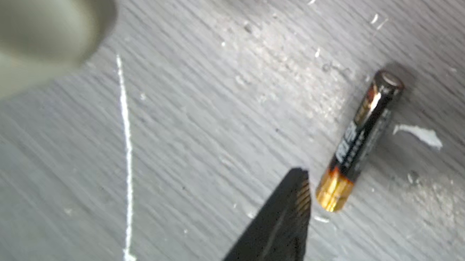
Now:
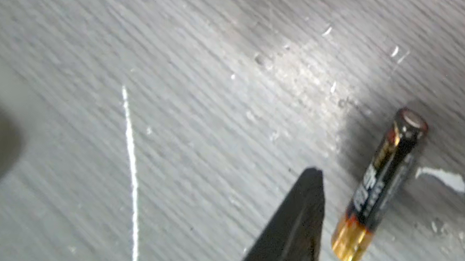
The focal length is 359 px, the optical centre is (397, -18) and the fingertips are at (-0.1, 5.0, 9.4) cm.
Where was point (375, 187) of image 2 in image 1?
[356, 140]
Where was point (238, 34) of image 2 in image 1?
[228, 4]
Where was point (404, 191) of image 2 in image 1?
[381, 145]
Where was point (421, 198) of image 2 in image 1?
[398, 152]
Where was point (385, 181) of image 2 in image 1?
[365, 135]
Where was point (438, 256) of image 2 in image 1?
[413, 205]
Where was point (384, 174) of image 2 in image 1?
[364, 128]
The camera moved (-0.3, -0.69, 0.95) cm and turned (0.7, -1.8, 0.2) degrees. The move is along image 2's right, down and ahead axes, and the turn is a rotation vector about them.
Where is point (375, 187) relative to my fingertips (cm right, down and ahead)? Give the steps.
Same point in image 1: (356, 140)
Lens distortion: small
With the camera's turn undone = (356, 140) rotated by (-0.7, 1.8, -0.2) degrees = (368, 145)
Shift in y = 145 - 187 = -42 px
Pixels from centre = 145 - (-18) = 163 px
Depth = (focal length × move down - pixels from centre × move ahead) / shift = (359 × (-0.69) - 163 × 0.95) / (-42) = (-247.71 - 154.85) / (-42) = -402.56 / (-42) = 9.6 cm
Right of the camera ≈ -0.6 cm
Down from the camera ≈ 5.2 cm
From the fingertips = (right, down, depth) - fingertips = (-0.6, 5.2, 9.6) - (-0.1, 5.0, 9.4) = (-0.5, 0.2, 0.2) cm
Is that point where the fingertips would close? yes
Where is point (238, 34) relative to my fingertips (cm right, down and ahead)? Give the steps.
Same point in image 1: (228, 4)
Lens distortion: small
With the camera's turn undone = (228, 4) rotated by (-0.7, 1.8, -0.2) degrees = (242, 9)
Shift in y = 9 - 34 = -25 px
Pixels from centre = 9 - (-18) = 27 px
Depth = (focal length × move down - pixels from centre × move ahead) / shift = (359 × (-0.69) - 27 × 0.95) / (-25) = (-247.71 - 25.65) / (-25) = -273.36 / (-25) = 10.9 cm
Right of the camera = (x - centre x) × depth / focal length = (238 - 397) × 10.9 / 359 = -4.8 cm
Down from the camera = (y - centre y) × depth / focal length = (34 - (-18)) × 10.9 / 359 = 1.6 cm
From the fingertips = (right, down, depth) - fingertips = (-4.8, 1.6, 10.9) - (-0.1, 5.0, 9.4) = (-4.7, -3.4, 1.5) cm
Is that point where the fingertips would close? no
